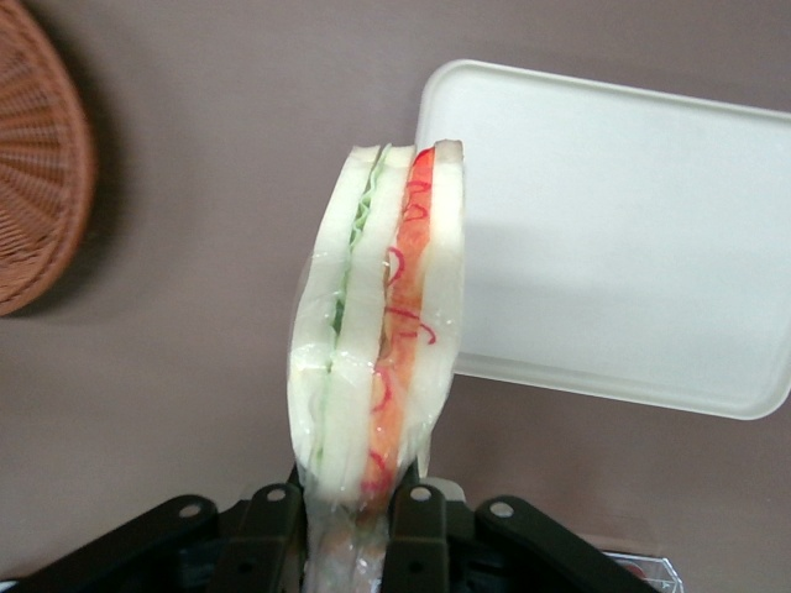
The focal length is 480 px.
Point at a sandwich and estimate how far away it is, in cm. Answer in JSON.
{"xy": [377, 332], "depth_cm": 14.2}
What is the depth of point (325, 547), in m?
0.120
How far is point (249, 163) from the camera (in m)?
0.415
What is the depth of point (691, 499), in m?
0.485
